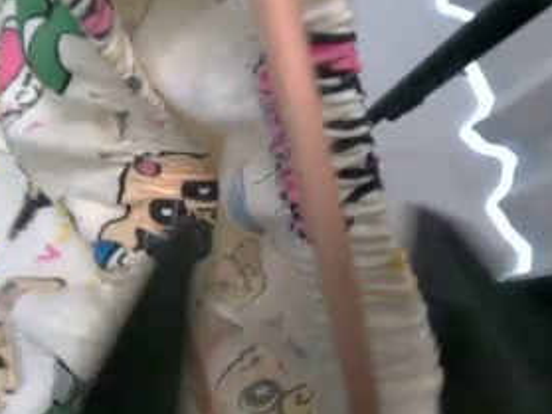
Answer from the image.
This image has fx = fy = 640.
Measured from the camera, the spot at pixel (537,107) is 125 cm away.
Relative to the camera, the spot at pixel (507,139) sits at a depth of 132 cm.
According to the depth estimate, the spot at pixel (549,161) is 121 cm from the camera.
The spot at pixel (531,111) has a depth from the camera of 126 cm.
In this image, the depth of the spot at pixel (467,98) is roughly 140 cm.
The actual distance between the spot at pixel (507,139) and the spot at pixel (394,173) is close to 24 cm.
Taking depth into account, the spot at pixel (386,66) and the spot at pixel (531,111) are 33 cm apart.
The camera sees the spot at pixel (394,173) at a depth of 135 cm.
